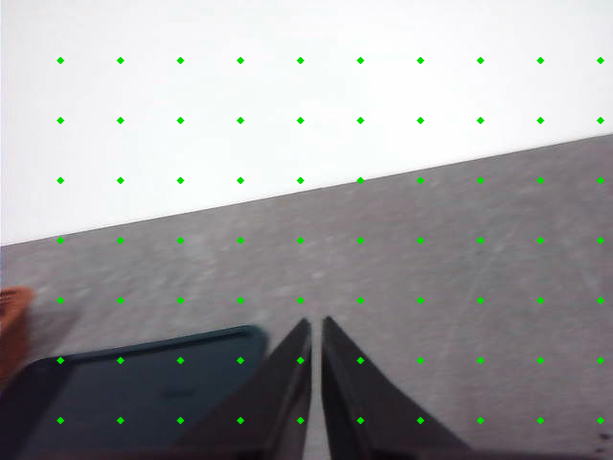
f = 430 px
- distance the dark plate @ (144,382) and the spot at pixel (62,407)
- Around 7.6 cm.
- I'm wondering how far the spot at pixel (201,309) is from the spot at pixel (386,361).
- Around 23.3 cm.
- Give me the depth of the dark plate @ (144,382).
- Around 40.7 cm.
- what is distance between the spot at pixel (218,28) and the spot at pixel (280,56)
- Around 9.8 cm.
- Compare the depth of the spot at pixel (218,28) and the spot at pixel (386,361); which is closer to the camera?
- The spot at pixel (386,361).
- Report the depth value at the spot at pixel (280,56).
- Around 66.3 cm.
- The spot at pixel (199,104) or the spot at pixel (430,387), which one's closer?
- The spot at pixel (430,387).
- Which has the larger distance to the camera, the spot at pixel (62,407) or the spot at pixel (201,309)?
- The spot at pixel (201,309).
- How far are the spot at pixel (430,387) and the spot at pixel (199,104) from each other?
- Around 55.5 cm.
